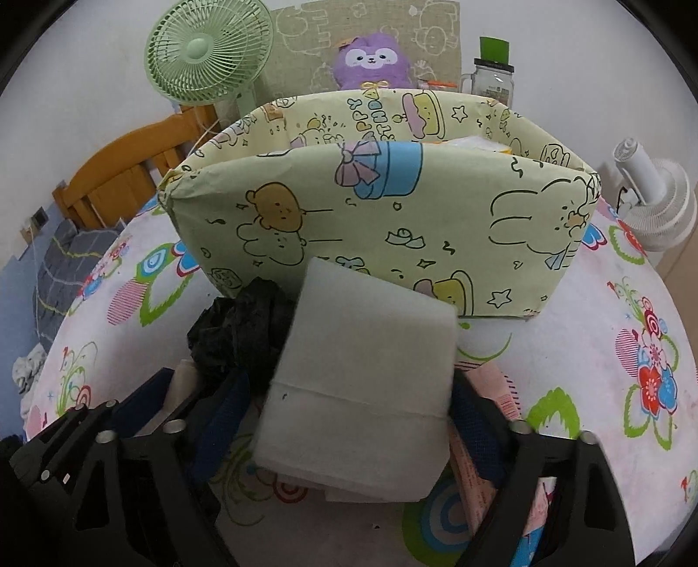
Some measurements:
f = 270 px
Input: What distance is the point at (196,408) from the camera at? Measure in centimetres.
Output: 8
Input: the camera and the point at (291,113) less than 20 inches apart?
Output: yes
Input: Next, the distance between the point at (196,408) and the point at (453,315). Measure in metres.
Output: 0.11
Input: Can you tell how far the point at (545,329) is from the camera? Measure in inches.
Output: 5
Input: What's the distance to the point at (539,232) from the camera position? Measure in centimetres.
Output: 9
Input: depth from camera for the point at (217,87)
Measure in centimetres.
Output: 27
